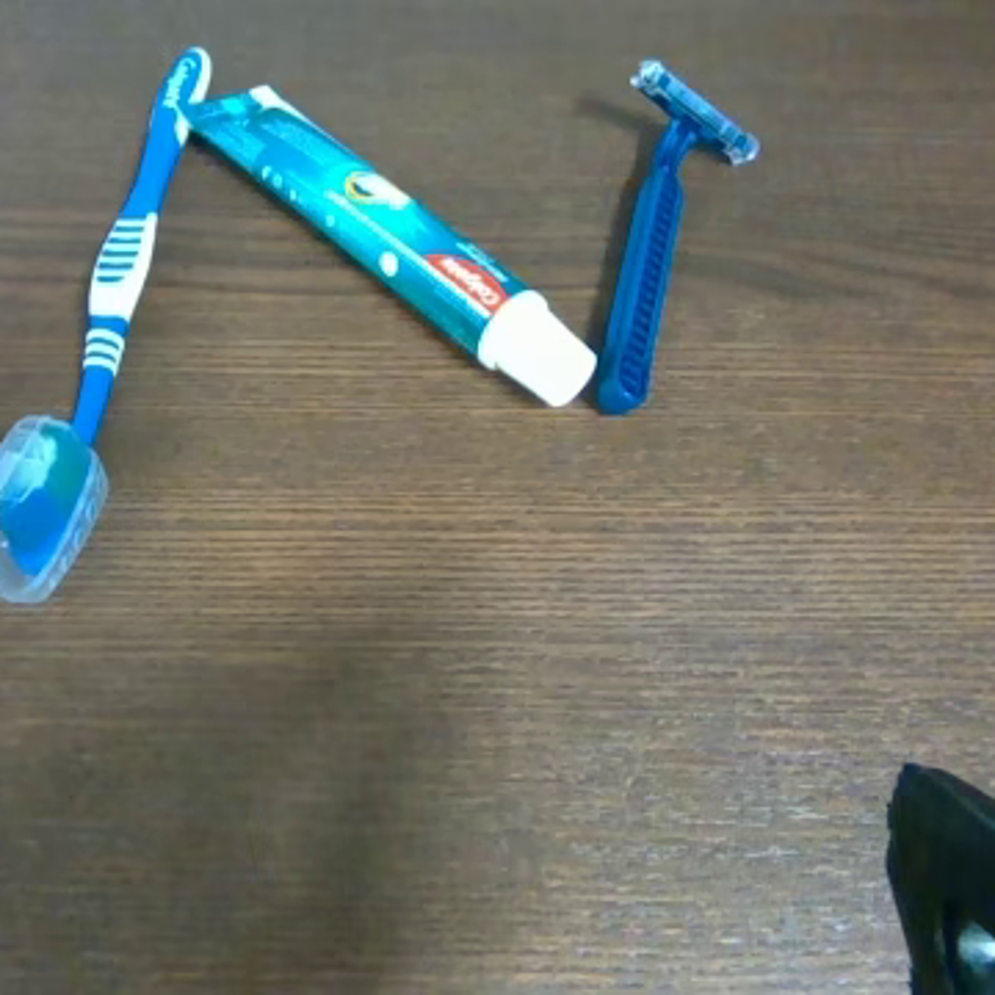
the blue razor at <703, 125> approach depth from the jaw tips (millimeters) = 218
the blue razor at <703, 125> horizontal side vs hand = right
